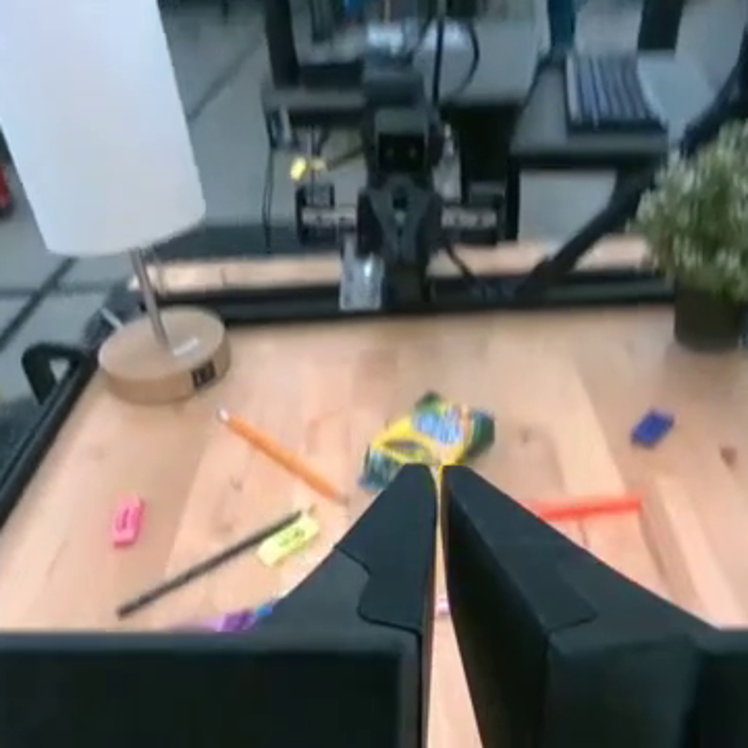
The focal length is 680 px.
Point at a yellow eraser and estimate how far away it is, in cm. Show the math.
Pixel: (296, 537)
Edges: (260, 559), (317, 521)
Size in the image = √((317 - 260)² + (559 - 521)²) = 69 px
Real size ≈ 5.4 cm
Depth = focal length × real size / size in the image = 680 × 5.4 / 69 = 53.2 cm
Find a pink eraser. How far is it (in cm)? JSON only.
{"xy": [129, 512], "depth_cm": 57.5}
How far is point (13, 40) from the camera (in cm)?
51.3
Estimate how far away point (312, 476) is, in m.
0.598
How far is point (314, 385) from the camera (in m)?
0.711
